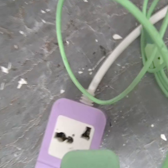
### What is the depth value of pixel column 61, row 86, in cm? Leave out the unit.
18

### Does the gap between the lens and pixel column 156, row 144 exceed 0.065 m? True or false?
True

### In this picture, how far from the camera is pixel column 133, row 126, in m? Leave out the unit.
0.16

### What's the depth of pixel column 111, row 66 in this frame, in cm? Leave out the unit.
18

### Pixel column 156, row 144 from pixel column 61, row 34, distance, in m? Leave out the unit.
0.14

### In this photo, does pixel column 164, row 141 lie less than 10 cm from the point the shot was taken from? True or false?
False

